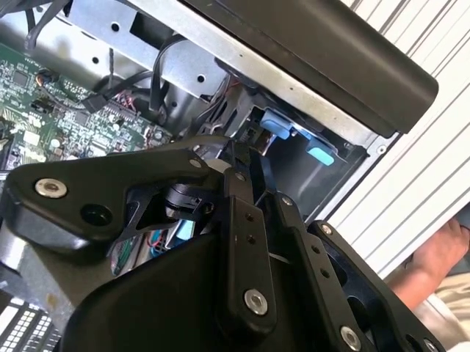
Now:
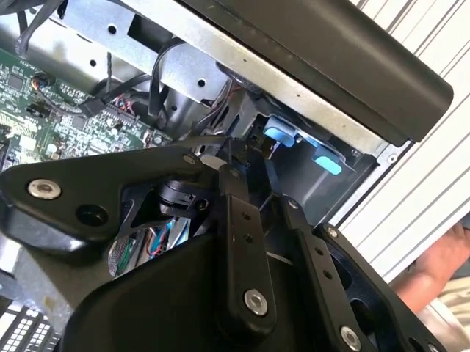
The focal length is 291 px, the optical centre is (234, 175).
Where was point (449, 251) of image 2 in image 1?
[445, 249]
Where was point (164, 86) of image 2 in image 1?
[164, 82]
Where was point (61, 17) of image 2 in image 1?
[66, 16]
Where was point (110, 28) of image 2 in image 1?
[113, 25]
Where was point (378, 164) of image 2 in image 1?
[368, 155]
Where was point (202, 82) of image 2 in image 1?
[201, 78]
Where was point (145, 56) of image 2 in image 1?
[147, 53]
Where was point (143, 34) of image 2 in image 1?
[145, 32]
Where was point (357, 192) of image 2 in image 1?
[349, 182]
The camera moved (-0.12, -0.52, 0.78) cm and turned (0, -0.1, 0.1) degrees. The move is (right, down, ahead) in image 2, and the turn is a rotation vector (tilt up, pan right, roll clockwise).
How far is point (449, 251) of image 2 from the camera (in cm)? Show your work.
Match in image 1: (445, 249)
Lens distortion: small
Corrected for the turn = (445, 249) rotated by (0, 0.1, -0.1) degrees = (446, 249)
Shift in x = 446 - 449 = -3 px, too small to triangulate
Estimated depth: about 54.3 cm
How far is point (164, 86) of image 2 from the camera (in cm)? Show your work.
Match in image 1: (164, 82)
Lens distortion: small
Corrected for the turn = (164, 82) rotated by (0, 0.1, -0.1) degrees = (164, 82)
Shift in y = 82 - 86 = -4 px, too small to triangulate
Estimated depth: about 23.9 cm
